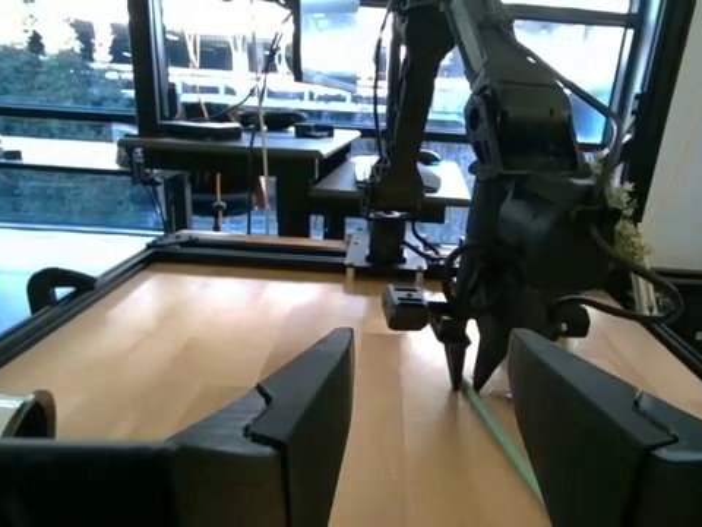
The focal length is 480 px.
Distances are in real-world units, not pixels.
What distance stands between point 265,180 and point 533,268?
2.646ft

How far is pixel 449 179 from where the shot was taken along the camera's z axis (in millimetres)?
1202

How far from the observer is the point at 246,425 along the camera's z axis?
0.06 metres

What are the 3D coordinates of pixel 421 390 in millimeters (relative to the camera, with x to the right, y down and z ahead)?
(69, 122, 453)

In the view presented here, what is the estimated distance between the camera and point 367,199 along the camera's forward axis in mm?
700

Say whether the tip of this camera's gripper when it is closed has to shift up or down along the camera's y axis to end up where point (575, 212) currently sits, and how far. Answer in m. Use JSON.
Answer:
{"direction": "up", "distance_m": 0.053}

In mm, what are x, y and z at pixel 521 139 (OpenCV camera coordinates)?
(129, -93, 347)

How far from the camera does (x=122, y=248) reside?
331.6 centimetres

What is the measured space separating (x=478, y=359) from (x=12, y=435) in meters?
0.35

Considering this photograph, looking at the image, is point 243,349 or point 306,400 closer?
point 306,400

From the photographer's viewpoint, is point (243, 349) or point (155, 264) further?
point (155, 264)

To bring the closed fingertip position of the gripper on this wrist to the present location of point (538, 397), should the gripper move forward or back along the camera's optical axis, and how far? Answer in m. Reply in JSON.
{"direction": "back", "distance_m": 0.023}

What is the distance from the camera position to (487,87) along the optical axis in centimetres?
35.9

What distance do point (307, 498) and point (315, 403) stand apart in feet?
0.04

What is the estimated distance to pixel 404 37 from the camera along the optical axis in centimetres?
53.0

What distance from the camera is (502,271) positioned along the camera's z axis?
1.244ft

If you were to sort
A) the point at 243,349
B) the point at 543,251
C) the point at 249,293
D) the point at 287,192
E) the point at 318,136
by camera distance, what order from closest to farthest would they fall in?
the point at 543,251 < the point at 243,349 < the point at 249,293 < the point at 287,192 < the point at 318,136

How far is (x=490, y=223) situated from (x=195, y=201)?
7.656 ft

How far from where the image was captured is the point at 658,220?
318.7 centimetres

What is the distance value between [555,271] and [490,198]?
0.09m

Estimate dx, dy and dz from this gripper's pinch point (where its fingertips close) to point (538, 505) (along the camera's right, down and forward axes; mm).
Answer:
(114, 151, 213)

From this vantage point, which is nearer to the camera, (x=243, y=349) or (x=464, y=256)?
(x=464, y=256)

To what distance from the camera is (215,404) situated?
1.400ft

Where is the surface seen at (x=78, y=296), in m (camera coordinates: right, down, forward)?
(-0.330, 0.040, 0.602)

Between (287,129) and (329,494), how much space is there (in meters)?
1.37

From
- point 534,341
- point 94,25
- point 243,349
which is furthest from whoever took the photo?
point 94,25

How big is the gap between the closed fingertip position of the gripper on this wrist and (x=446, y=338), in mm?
327
